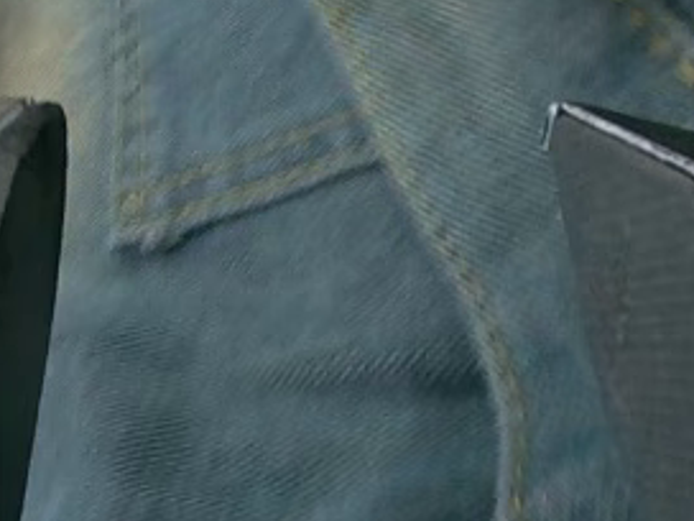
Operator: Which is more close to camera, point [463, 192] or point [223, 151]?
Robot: Point [463, 192].
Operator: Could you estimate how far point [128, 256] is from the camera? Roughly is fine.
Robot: 17 cm.
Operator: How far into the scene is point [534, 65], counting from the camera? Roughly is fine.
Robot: 13 cm.
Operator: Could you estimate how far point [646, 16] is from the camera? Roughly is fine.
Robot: 12 cm.
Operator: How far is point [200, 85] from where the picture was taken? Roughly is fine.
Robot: 17 cm.
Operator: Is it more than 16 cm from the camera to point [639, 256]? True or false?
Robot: False.
